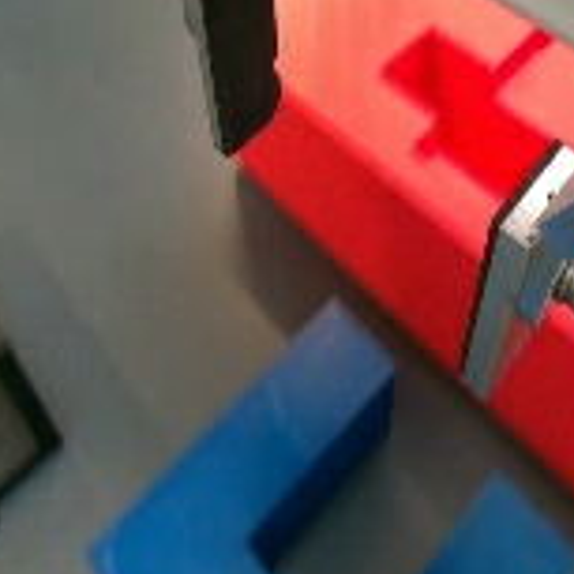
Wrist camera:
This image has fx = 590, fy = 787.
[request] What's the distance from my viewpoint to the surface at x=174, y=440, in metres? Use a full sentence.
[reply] Along the camera's viewing axis, the surface at x=174, y=440 is 0.216 m out.
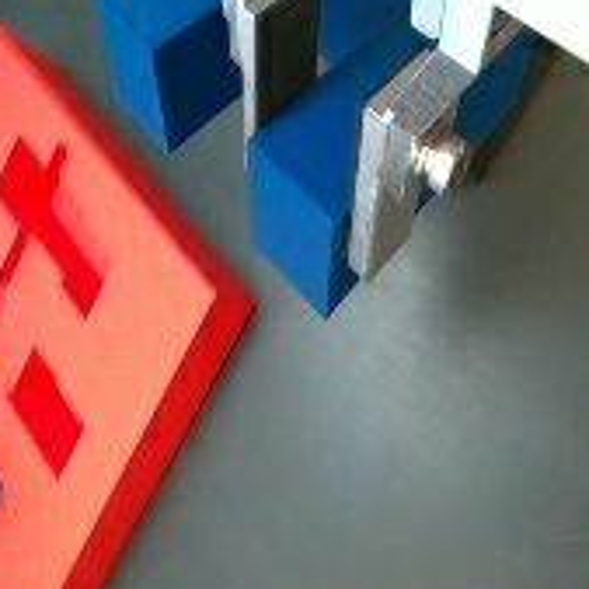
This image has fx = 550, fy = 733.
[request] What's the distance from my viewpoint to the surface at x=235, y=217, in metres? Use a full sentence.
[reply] Along the camera's viewing axis, the surface at x=235, y=217 is 0.348 m out.
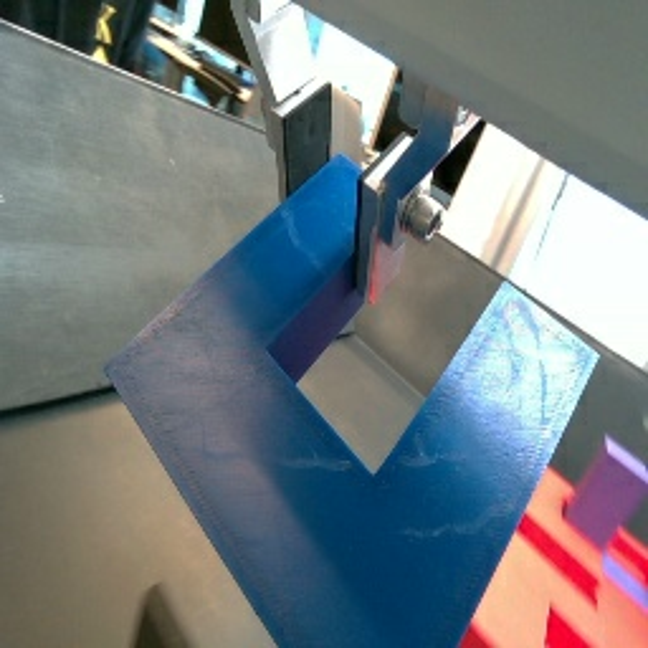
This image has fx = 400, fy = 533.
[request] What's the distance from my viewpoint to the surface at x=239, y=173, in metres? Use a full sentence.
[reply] Along the camera's viewing axis, the surface at x=239, y=173 is 0.441 m out.
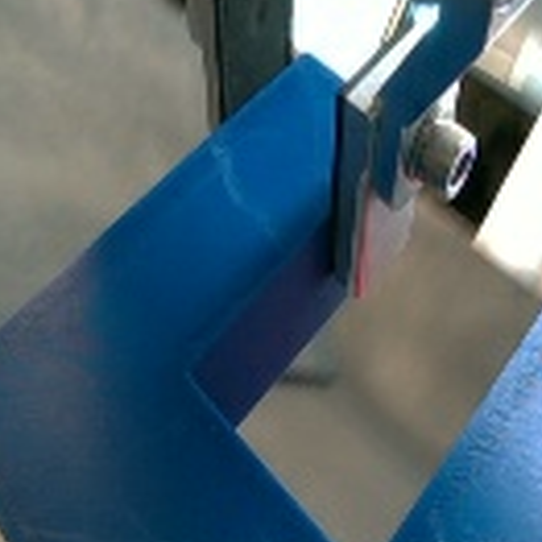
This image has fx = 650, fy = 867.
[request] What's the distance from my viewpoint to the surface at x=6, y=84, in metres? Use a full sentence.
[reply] Along the camera's viewing axis, the surface at x=6, y=84 is 0.333 m out.
